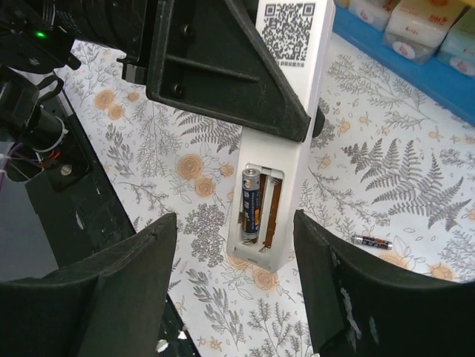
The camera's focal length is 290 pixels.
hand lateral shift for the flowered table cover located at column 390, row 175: right by 7.6 inches
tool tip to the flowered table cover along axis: 6.4 inches
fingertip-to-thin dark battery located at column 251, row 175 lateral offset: right by 0.3 inches
